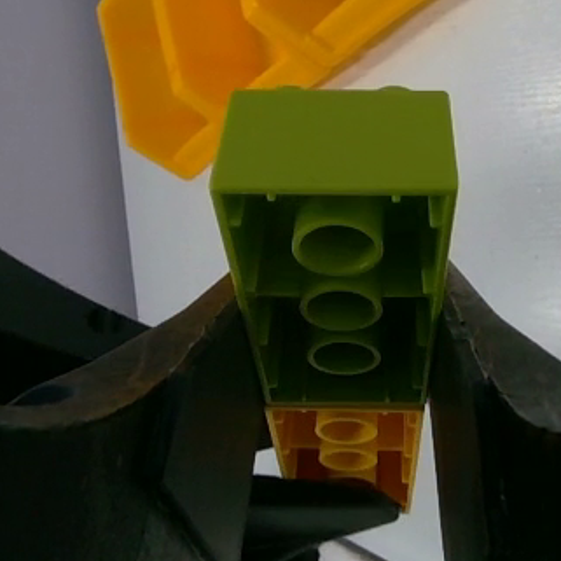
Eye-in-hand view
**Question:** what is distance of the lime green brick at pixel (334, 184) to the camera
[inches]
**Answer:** 4 in.

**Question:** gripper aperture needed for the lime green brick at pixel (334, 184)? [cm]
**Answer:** 3 cm.

